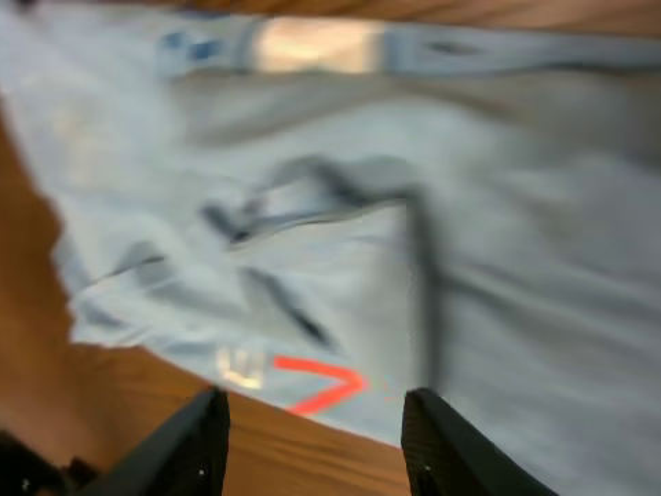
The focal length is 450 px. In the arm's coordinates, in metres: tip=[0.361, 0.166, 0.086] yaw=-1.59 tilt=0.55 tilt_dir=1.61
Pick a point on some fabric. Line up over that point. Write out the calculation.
Fabric: at (390, 229)
Spot straight below the gripper: (447, 246)
Offset right in the image ~ -0.018 m
Offset up in the image ~ 0.007 m
Image right, in the arm's axes = (cos(yaw), sin(yaw)) = (cos(-1.59), sin(-1.59)) = (-0.019, -1.000)
Image up, in the arm's axes = (-sin(yaw), cos(yaw)) = (1.000, -0.019)
Move = offset right * image right + offset up * image up = -0.018 * (-0.019, -1.000) + 0.007 * (1.000, -0.019) = (0.007, 0.018) m
Goal = tip + move = (0.361, 0.166) + (0.007, 0.018) = (0.368, 0.184) m
Length of the move = sqrt(0.007**2 + 0.018**2) = 0.019 m
Lined up before moving (within 0.02 m)? 0.019 < 0.02, so yes
